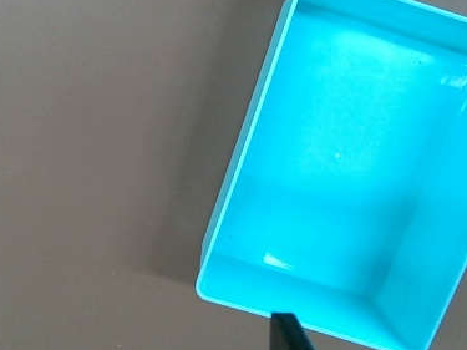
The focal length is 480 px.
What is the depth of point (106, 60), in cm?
52.8
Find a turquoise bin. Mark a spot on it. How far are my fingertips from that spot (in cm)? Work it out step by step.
Where the fingertips would meet: at (133, 323), depth ~ 16.4 cm
Turquoise bin: at (395, 105), depth ~ 52.5 cm
Forward = object depth - fingertip depth = 52.5 - 16.4 = 36.1 cm
Right of the fingertips ~ 26.3 cm
Down from the fingertips ~ -10.6 cm
Straight-line distance = sqrt(forward**2 + right**2 + down**2) = sqrt(36.1**2 + 26.3**2 + (-10.6)**2) = 45.9 cm
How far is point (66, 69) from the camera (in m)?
0.531
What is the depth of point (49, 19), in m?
0.521
